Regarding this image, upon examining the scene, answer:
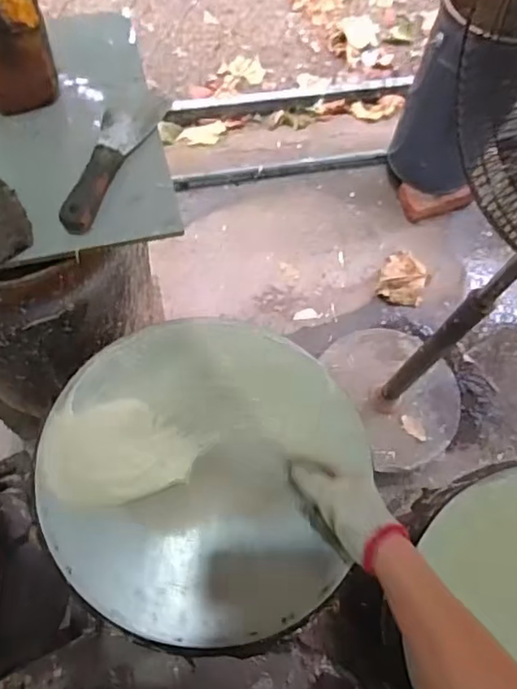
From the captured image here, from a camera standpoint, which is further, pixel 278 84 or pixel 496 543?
pixel 278 84

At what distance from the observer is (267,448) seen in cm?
63.7

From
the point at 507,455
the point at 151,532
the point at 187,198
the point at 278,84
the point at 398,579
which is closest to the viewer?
the point at 398,579

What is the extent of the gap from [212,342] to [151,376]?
8.7 centimetres

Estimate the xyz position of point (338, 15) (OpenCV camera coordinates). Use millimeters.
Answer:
(288, -1212, 2385)

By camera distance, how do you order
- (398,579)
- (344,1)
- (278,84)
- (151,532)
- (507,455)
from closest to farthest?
(398,579)
(151,532)
(507,455)
(278,84)
(344,1)

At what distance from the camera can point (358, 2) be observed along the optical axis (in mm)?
2440

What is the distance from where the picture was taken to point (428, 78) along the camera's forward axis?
174.6 centimetres

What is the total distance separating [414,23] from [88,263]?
2174mm

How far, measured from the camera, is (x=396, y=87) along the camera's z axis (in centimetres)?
218.9

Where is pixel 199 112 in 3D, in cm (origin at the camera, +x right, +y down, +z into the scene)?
(-21.7, -78.2, 208.1)

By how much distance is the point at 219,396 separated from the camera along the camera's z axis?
2.163 feet

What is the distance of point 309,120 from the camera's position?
2078 millimetres

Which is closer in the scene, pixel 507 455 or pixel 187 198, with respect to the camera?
pixel 507 455

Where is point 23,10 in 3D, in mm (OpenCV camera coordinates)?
(-270, -368, 678)

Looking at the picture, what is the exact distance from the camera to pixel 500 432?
1601mm

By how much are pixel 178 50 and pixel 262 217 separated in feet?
2.648

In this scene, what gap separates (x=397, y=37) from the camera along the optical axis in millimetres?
2376

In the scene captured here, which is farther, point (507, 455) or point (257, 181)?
point (257, 181)

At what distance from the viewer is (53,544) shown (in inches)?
22.40

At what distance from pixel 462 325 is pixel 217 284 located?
0.783 m

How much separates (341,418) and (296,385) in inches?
2.69

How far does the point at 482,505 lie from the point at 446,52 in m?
1.432
